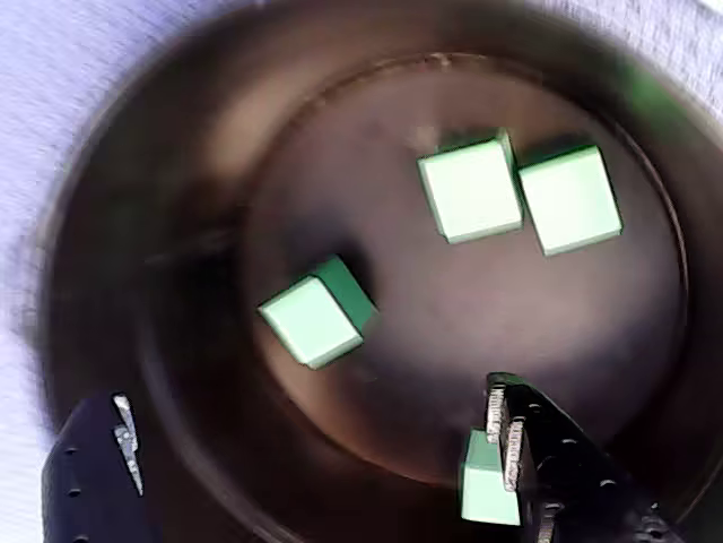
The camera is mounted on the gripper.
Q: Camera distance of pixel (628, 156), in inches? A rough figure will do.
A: 7
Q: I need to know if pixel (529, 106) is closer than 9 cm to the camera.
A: no
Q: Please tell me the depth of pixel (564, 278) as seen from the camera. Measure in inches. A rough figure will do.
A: 8
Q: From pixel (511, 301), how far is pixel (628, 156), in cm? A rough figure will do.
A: 7
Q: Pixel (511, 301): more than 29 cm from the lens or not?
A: no
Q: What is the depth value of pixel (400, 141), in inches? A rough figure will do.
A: 8
